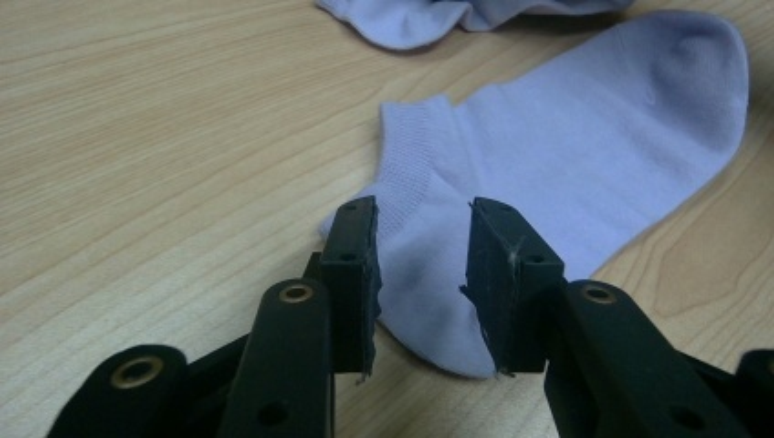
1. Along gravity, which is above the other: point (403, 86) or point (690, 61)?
point (690, 61)
